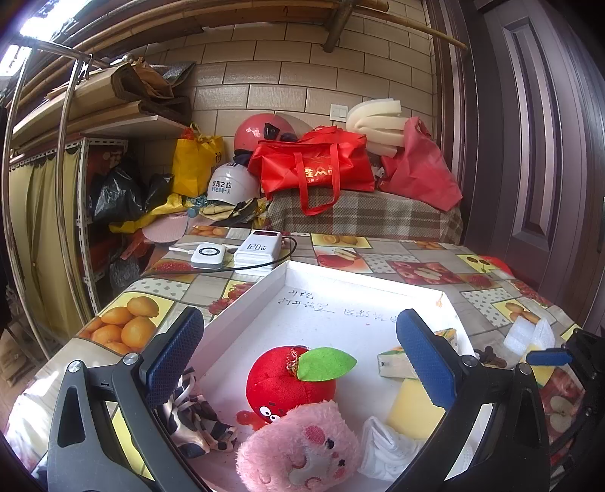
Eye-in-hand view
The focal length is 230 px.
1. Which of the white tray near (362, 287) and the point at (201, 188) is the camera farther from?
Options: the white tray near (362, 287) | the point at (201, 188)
the point at (201, 188)
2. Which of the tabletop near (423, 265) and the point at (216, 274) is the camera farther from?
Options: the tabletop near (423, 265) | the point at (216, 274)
the tabletop near (423, 265)
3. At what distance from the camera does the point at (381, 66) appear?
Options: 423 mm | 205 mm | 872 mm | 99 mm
872 mm
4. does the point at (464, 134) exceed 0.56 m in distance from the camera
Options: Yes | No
Yes
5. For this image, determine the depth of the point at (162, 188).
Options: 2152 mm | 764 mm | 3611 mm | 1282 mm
764 mm
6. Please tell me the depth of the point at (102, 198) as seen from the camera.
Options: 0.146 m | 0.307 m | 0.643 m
0.643 m
